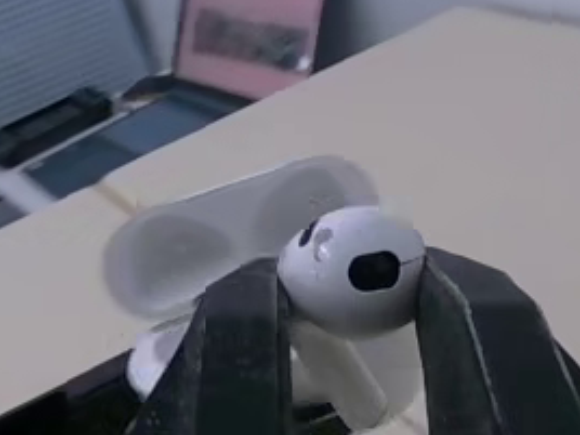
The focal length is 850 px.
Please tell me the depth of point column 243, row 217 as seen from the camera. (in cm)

14.2 cm.

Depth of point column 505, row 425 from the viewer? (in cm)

6.7 cm.

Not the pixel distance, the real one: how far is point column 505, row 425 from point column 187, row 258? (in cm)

8.7 cm.

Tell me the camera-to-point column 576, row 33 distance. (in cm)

72.0 cm.

